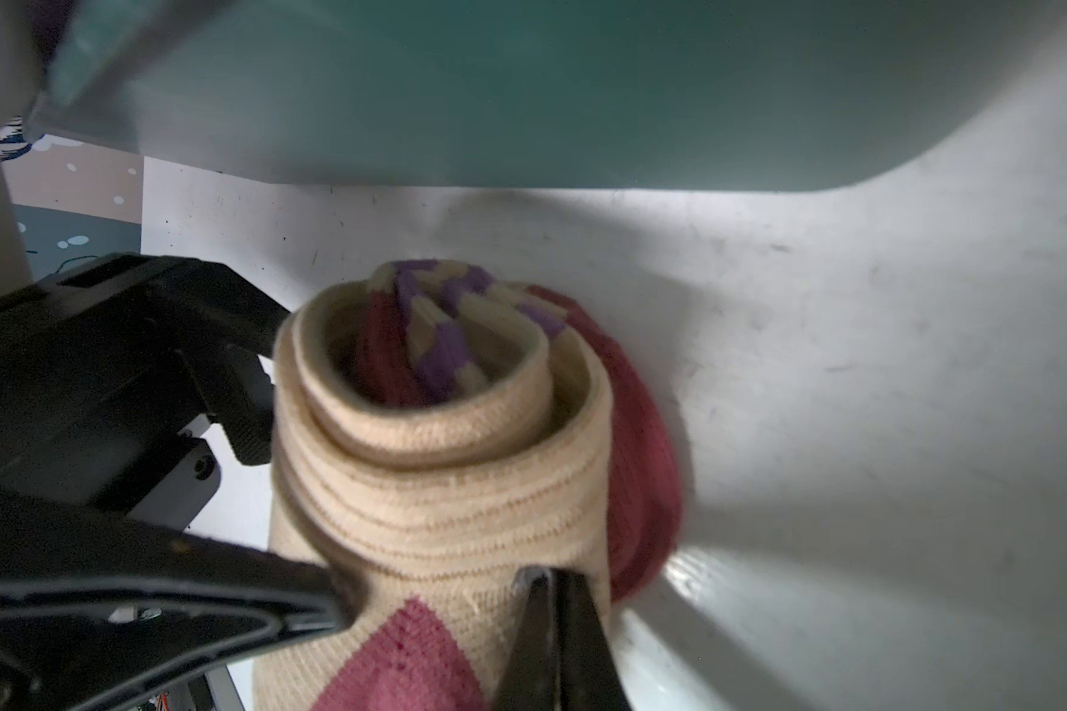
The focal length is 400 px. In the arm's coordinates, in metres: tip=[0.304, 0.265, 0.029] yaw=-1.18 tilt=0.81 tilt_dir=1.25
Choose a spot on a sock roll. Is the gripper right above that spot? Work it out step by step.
Sock roll: pixel (445, 449)
Going straight down, the gripper lands at: (554, 585)
Error right in the picture ≈ 0.000 m
Error up in the picture ≈ 0.034 m
Picture right, in the arm's axes = (cos(yaw), sin(yaw)) = (cos(-1.18), sin(-1.18)) = (0.381, -0.925)
Picture up, in the arm's axes = (-sin(yaw), cos(yaw)) = (0.925, 0.381)
Move = error right × picture right + error up × picture up = 0.000 × (0.381, -0.925) + 0.034 × (0.925, 0.381) = (0.031, 0.013) m
Target = tip + move = (0.304, 0.265) + (0.031, 0.013) = (0.335, 0.278) m
Distance to move = √(0.031² + 0.013²) = 0.034 m
Lined up (within 0.02 m)? 0.034 ≥ 0.02, so no
